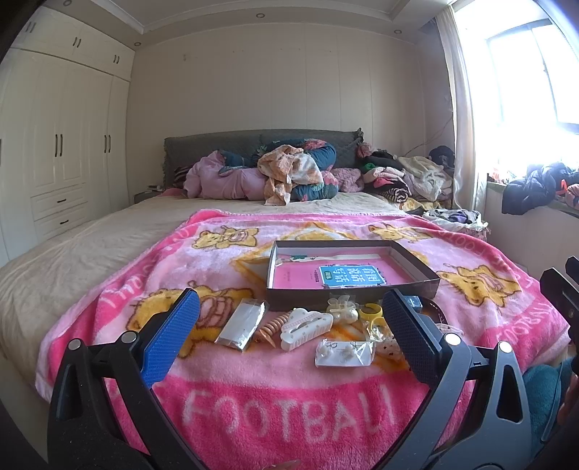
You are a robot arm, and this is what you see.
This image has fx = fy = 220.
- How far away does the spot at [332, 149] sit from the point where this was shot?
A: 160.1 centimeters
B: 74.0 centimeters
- A: 160.1 centimeters
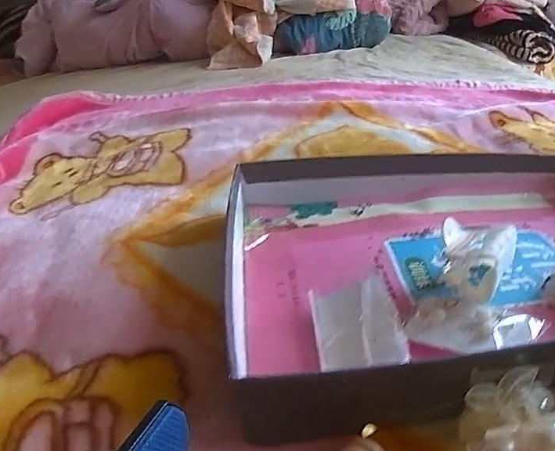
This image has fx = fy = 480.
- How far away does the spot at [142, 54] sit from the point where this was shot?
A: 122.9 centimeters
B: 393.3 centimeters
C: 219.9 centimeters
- A: 122.9 centimeters
